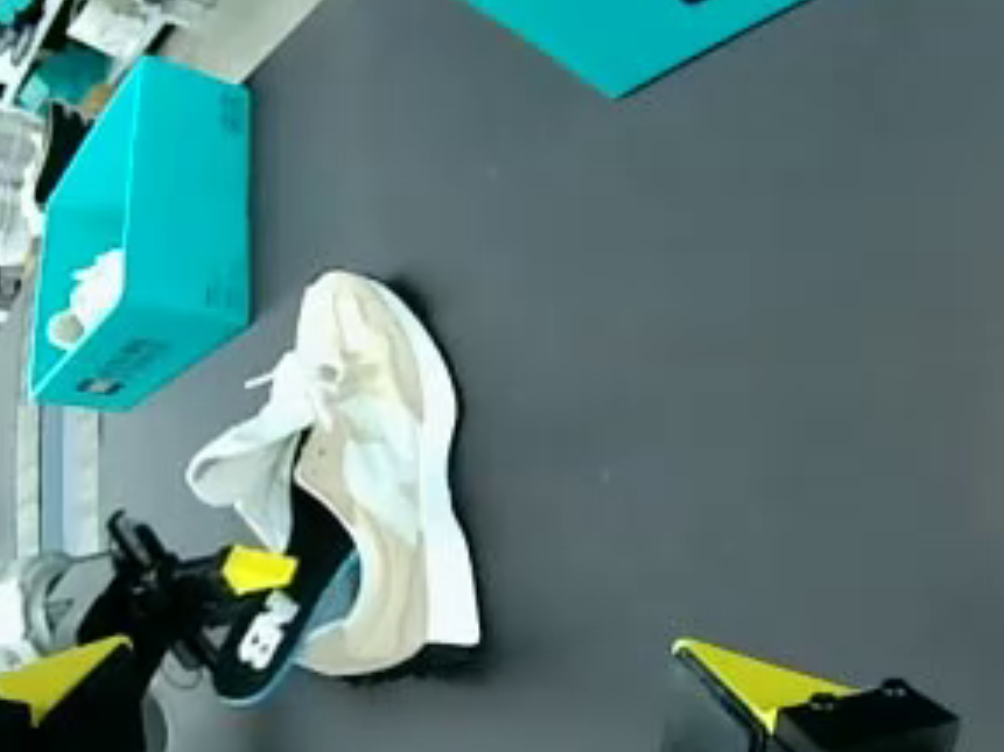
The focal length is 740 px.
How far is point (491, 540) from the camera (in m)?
0.455
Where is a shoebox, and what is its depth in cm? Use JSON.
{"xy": [152, 187], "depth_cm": 67.3}
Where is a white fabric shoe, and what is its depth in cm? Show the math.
Position in the image: (351, 424)
Endpoints: (194, 490), (444, 463)
Size in pixels = sqrt((444 - 194)**2 + (490 - 463)**2) = 251 px
True size ~ 15.9 cm
Distance from the camera = focal length * true size / size in pixels = 740 * 15.9 / 251 = 46.9 cm
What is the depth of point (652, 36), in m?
0.357
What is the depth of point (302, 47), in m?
0.718
